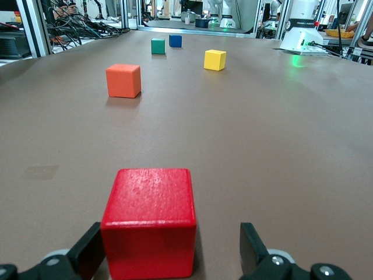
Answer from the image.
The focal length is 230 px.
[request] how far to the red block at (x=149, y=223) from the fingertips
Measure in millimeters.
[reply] about 52 millimeters
